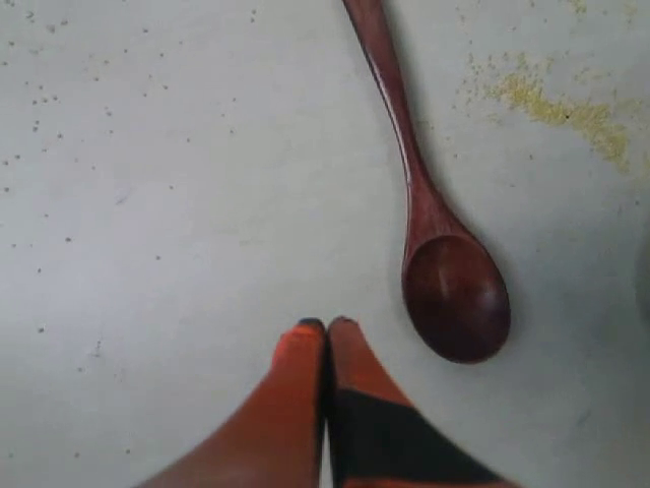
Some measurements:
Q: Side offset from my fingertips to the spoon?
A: 5 centimetres to the right
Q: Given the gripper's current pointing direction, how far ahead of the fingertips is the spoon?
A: 8 centimetres
